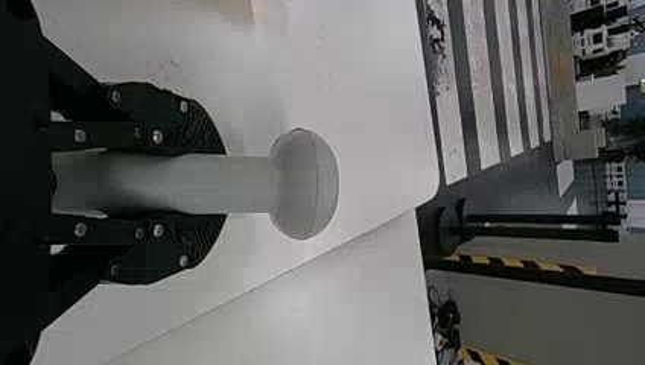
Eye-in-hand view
Out of pixel (385, 75) and pixel (560, 317), the one further from the camera is pixel (560, 317).
In camera coordinates, pixel (493, 49) has a depth of 3.3 metres.
From the lens, pixel (368, 95) is about 0.4 metres away.
From the look of it, pixel (601, 254) is 1.9 metres from the camera.
